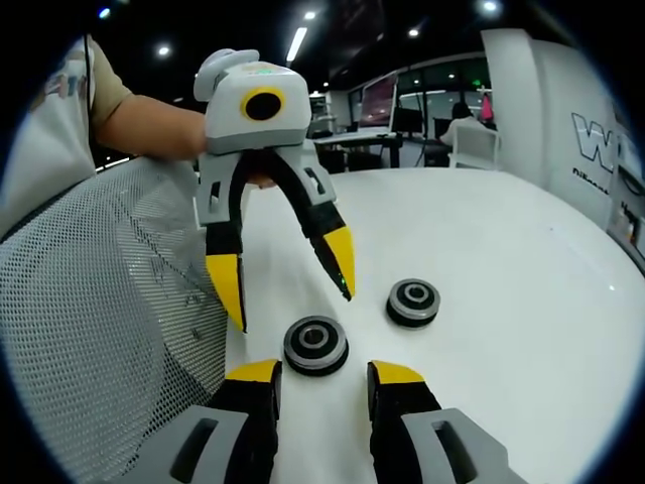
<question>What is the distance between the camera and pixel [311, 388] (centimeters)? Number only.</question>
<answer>11.9</answer>
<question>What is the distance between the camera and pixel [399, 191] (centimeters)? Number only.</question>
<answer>42.9</answer>
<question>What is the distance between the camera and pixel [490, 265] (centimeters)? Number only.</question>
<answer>19.9</answer>
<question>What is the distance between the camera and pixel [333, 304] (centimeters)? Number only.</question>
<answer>18.3</answer>
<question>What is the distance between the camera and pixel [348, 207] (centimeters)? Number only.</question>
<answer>36.6</answer>
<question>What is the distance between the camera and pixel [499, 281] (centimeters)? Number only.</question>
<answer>17.6</answer>
